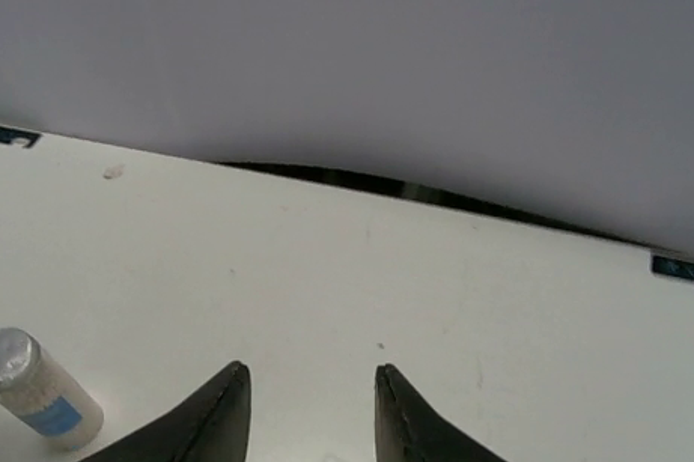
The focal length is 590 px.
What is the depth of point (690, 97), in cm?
55.8
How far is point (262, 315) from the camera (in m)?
0.68
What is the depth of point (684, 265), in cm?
68.2
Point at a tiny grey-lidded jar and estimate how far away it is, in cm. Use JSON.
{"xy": [8, 364], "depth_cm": 48.9}
